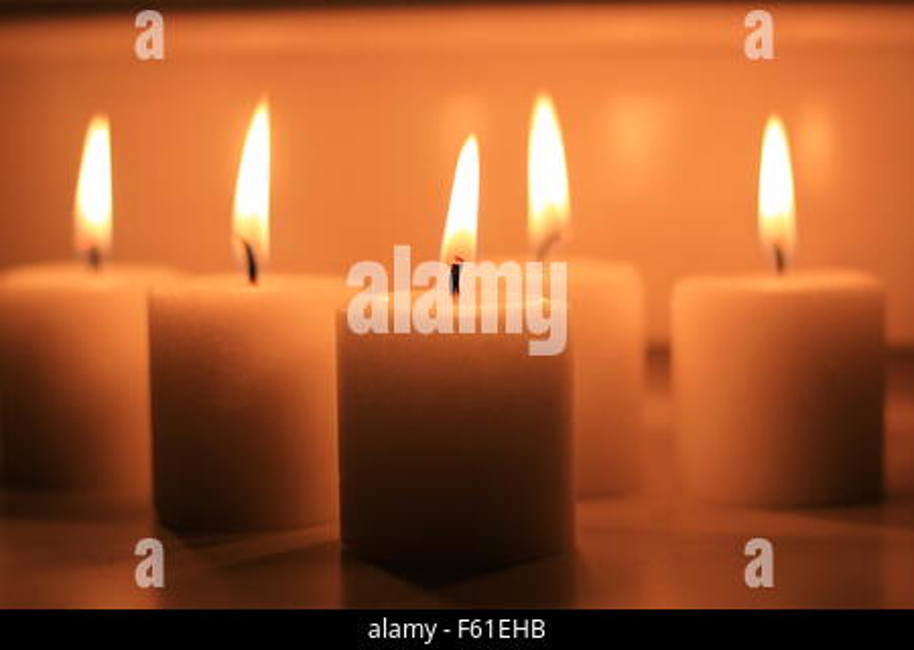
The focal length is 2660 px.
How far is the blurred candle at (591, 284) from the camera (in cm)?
61.2
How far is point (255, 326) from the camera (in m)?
0.582
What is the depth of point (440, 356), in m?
0.547
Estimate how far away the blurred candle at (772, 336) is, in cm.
59.8
